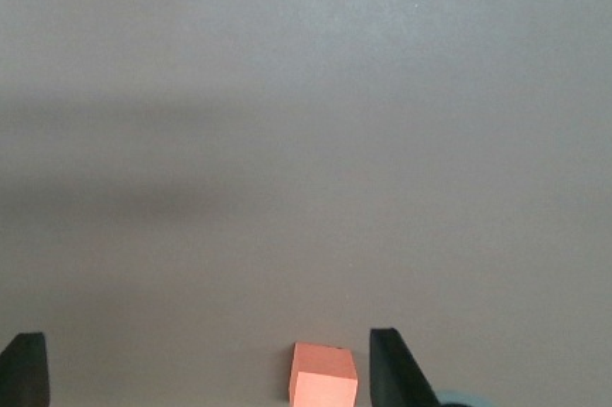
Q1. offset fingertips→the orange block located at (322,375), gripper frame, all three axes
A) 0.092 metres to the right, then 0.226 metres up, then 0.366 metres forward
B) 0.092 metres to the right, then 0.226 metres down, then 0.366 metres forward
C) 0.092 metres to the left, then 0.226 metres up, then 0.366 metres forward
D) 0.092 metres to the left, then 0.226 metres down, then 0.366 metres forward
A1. B)

